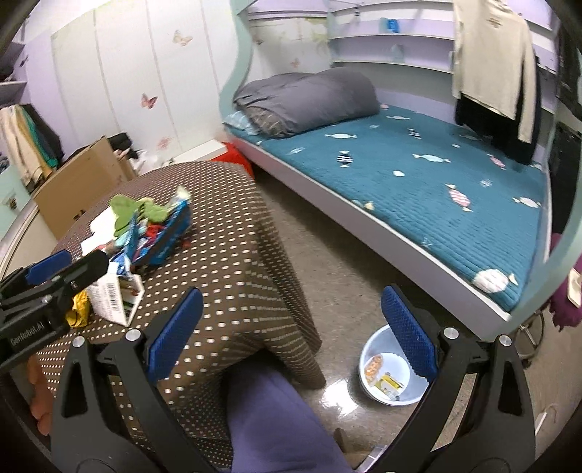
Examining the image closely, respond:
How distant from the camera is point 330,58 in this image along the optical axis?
170.1 centimetres

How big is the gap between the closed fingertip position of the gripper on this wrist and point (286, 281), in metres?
0.274

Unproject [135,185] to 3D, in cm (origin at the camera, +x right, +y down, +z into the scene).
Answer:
(-37.7, -9.3, 43.7)

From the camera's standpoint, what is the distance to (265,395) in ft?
0.906

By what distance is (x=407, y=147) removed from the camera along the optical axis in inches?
37.36

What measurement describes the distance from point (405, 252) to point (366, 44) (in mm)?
1771

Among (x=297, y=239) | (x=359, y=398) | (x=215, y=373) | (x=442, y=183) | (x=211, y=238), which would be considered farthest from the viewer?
(x=297, y=239)

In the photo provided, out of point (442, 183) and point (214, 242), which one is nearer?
point (214, 242)

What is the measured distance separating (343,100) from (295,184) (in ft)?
2.241

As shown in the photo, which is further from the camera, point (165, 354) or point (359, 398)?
point (359, 398)

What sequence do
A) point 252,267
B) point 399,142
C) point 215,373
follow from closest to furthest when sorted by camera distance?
point 215,373
point 252,267
point 399,142

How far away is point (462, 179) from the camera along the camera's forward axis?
693 mm

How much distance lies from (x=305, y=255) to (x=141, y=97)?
152.3 centimetres

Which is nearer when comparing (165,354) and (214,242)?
(165,354)

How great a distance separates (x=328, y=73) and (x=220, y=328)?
158.8 cm

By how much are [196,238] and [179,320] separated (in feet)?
0.617

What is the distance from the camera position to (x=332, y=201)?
825 mm

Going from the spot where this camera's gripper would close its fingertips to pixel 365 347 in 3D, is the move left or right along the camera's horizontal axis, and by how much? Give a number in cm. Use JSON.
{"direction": "right", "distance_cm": 19.0}

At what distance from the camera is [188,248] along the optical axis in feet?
0.791

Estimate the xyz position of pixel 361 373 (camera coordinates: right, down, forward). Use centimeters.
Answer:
(17.2, 37.8, 45.5)

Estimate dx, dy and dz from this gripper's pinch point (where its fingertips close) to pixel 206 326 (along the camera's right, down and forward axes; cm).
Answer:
(-7.4, 5.0, 3.6)

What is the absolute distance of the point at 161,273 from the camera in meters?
0.217

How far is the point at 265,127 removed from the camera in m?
1.146

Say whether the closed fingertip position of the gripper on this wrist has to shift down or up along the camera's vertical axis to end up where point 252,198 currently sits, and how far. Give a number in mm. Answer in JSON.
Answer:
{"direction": "up", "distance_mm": 70}

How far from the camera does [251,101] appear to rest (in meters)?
1.266

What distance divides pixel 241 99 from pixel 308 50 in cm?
84.3

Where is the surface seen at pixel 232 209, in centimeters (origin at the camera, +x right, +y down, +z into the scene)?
(-7.8, -1.9, 28.5)
